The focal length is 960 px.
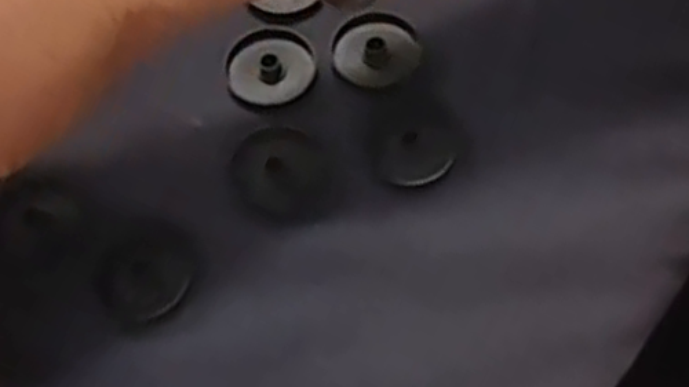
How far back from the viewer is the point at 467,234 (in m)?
0.323

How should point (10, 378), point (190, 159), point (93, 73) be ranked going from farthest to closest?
point (190, 159)
point (10, 378)
point (93, 73)

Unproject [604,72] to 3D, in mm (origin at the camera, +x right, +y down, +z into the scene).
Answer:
(94, -44, 341)

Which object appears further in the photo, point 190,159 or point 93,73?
point 190,159

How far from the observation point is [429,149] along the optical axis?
334 mm

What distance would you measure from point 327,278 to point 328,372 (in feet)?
0.106

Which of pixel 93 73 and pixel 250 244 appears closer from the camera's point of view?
pixel 93 73

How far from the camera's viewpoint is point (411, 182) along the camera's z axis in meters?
0.331

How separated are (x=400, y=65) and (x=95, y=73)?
5.09 inches

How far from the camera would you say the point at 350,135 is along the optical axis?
34.0 cm

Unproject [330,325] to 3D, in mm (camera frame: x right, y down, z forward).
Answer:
(-5, 44, 315)

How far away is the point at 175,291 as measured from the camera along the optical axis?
0.324m

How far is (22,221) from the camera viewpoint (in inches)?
13.06

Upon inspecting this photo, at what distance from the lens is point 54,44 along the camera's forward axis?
0.800ft

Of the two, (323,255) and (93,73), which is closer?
(93,73)

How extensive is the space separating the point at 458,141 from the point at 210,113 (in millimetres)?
89

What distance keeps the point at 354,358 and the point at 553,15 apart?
146 millimetres

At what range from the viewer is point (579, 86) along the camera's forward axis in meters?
0.339

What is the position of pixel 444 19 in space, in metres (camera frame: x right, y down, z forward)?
(0.037, -0.064, 0.355)

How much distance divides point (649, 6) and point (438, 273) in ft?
0.430

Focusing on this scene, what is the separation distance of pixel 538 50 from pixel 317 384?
5.65 inches

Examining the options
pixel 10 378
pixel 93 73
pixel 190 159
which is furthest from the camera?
pixel 190 159

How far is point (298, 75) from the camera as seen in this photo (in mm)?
356
